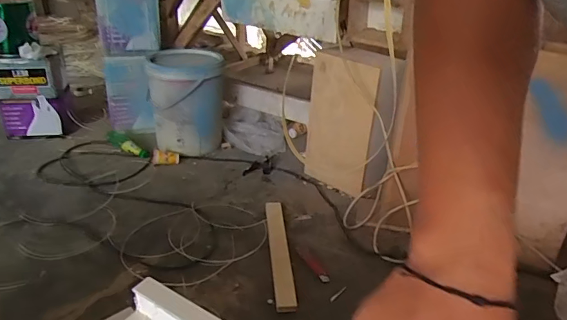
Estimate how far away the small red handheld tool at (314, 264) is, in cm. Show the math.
Edge pixels: (298, 246), (328, 282)
Real span across the line of sight ≈ 13.6 cm
Apparent span = sqrt((328 - 298)^2 + (282 - 246)^2) = 47 px
Focal length ≈ 450 px
Depth = focal length * real span / apparent span = 450 * 13.6 / 47 = 130.2 cm
